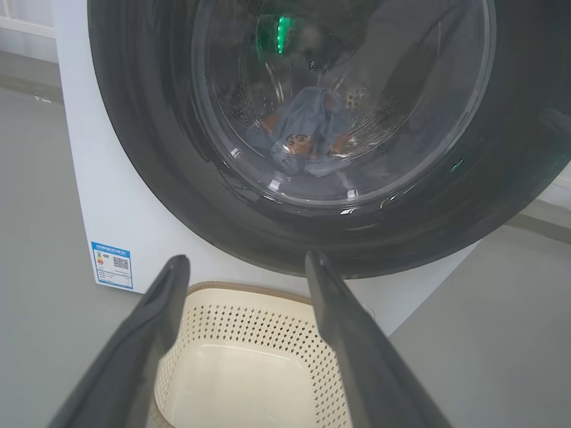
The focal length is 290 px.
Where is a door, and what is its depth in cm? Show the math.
Pixel: (143, 149)
Opposite edges: (119, 139), (562, 139)
Size in pixels = 562 − 119 = 443 px
Physical size ≈ 43.2 cm
Distance = focal length × physical size / size in pixels = 290 × 43.2 / 443 = 28.3 cm
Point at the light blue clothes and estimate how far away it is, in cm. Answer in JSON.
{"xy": [313, 128], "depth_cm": 39.2}
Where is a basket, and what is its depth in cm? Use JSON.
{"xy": [244, 322], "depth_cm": 48.8}
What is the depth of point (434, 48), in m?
0.267
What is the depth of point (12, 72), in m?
0.878
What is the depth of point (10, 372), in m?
0.395
